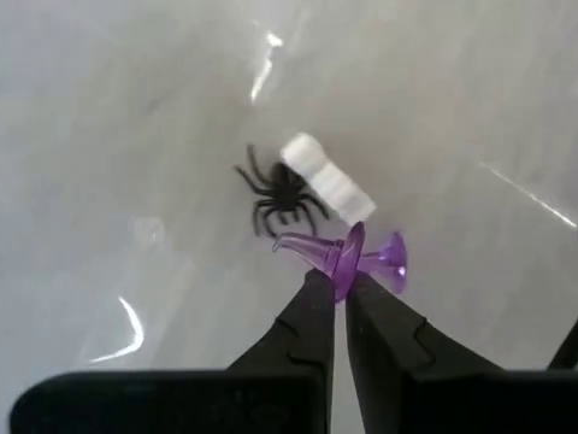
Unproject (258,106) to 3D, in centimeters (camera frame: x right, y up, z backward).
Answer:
(-1.0, 3.5, -12.5)

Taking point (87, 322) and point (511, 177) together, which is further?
point (511, 177)

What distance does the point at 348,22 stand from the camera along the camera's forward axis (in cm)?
12.4

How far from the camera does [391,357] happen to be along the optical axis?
2.50 inches

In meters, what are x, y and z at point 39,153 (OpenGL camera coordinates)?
(-0.072, 0.018, -0.114)

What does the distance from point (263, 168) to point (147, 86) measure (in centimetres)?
4.2

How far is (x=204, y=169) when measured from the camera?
126mm

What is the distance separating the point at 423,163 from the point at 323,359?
10.4cm

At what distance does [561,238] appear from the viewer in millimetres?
173

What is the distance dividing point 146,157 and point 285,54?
0.176ft

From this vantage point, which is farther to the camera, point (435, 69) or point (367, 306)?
point (435, 69)

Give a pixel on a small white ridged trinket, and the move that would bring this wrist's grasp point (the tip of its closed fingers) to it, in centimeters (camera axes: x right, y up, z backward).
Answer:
[326,179], offset (-0.2, 3.2, -1.6)

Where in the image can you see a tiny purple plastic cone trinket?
(340, 256)

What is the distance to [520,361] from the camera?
7.44 inches

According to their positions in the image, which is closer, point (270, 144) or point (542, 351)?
point (270, 144)

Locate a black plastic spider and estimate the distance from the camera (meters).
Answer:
[276, 197], 0.133 meters

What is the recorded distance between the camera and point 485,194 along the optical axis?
0.510 feet

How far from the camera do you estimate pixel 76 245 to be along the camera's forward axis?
124 mm

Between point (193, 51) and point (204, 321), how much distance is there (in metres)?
0.090

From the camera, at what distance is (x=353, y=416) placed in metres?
0.171
